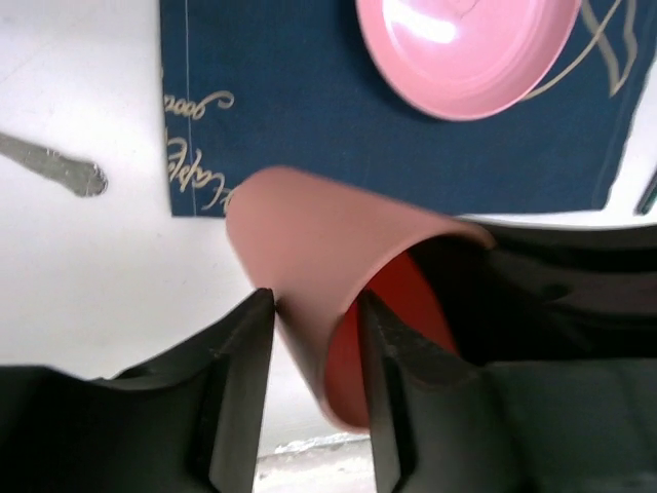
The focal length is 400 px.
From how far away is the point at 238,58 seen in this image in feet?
0.96

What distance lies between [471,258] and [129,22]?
0.894ft

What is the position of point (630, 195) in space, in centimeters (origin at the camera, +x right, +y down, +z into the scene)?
(35.0, -6.6, 46.5)

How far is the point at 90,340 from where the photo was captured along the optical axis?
33.6 cm

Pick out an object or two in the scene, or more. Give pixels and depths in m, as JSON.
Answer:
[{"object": "cup", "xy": [318, 247], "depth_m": 0.144}]

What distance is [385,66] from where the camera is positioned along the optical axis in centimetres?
30.5

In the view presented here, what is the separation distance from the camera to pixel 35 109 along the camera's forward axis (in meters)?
0.27

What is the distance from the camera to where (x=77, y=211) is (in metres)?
0.30

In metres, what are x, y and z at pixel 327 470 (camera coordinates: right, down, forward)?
(-0.004, 0.259, 0.472)

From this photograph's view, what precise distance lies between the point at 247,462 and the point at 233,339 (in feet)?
0.11

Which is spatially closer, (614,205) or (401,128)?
(401,128)

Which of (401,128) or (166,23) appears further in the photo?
(401,128)

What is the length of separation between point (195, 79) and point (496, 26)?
25.2 cm

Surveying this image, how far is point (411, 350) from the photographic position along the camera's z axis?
86mm

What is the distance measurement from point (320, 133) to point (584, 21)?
269 millimetres

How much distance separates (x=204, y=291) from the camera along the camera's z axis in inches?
13.82

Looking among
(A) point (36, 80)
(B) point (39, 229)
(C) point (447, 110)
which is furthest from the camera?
(C) point (447, 110)

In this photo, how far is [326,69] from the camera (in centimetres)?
31.4
